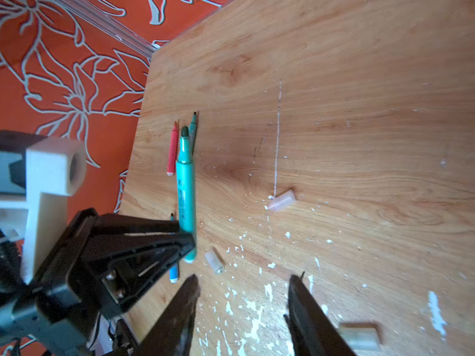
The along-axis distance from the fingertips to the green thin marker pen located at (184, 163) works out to 88 mm.
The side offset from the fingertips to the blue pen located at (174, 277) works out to 124 mm to the left.
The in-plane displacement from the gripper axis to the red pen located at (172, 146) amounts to 156 mm to the left and 71 mm down.
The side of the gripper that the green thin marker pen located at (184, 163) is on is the left.
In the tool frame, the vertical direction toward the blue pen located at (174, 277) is down.
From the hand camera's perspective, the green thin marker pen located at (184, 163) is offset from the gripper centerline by 20 mm up.
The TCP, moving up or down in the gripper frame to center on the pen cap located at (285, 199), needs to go 56 mm down.
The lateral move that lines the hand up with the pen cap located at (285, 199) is 58 mm to the right.
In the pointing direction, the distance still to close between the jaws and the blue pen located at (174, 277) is 192 mm.
